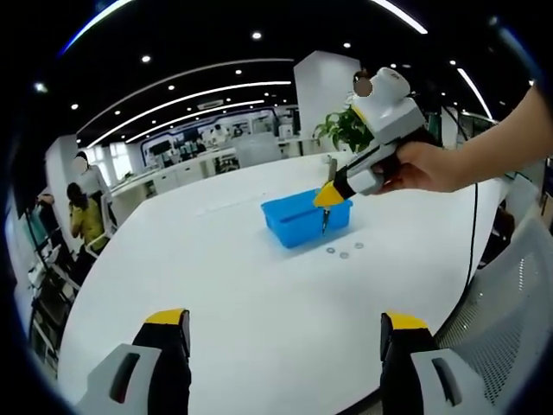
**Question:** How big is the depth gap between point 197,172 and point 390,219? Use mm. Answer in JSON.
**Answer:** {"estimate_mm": 1937}

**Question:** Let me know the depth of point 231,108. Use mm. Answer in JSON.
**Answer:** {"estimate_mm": 4311}

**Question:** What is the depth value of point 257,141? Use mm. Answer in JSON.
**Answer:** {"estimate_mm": 1652}

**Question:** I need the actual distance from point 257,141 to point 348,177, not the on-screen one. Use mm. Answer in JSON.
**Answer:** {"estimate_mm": 1683}

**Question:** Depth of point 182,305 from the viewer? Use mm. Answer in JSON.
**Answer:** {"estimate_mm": 239}

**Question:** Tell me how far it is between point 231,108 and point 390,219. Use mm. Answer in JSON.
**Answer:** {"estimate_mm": 5464}

